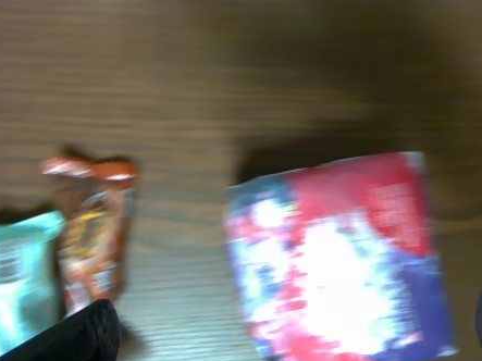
(1) I want to know the distance between the gripper fingertips and the teal packet. In centimetres, please. Round it.
Solution: 19cm
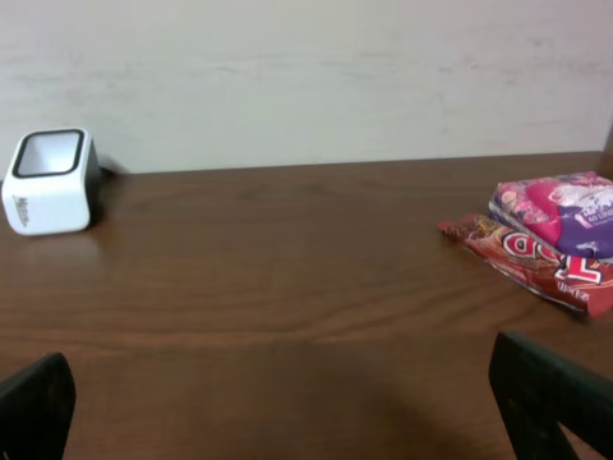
(2) I want to know the distance between the gripper fingertips and the brown-red snack packet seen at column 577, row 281. In centimetres, please. Round it.
Solution: 32cm
